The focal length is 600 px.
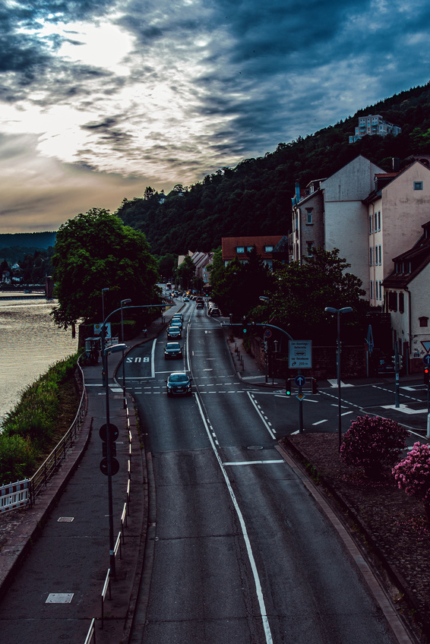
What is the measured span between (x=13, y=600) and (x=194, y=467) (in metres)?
14.1

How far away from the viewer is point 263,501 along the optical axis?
23448mm

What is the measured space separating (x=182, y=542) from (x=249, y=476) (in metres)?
7.87

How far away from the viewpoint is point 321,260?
54.3 m

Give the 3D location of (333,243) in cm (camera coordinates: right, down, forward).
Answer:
(1276, -850, 6602)

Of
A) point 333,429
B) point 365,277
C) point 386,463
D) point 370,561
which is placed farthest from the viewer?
point 365,277

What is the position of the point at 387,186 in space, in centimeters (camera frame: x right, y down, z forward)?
(1591, -1255, 5674)

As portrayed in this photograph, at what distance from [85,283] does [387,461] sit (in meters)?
54.2

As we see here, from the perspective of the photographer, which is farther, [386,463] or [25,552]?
[386,463]

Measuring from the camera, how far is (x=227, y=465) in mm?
29092

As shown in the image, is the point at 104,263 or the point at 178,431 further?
the point at 104,263

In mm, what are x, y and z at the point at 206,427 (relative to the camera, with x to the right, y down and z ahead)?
(-548, 6504, 37215)

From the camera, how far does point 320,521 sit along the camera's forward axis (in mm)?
21064

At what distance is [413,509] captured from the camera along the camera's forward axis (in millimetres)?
20767

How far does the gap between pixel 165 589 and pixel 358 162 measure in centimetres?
5687

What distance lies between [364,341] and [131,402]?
21638 mm

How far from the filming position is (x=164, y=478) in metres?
27.2

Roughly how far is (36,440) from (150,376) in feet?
66.1

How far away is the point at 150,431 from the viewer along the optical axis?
120ft

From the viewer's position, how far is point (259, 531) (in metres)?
20.3

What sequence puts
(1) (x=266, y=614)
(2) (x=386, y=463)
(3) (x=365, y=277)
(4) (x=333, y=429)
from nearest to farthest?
(1) (x=266, y=614) < (2) (x=386, y=463) < (4) (x=333, y=429) < (3) (x=365, y=277)

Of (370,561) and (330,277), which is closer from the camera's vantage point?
(370,561)

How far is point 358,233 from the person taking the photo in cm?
6550
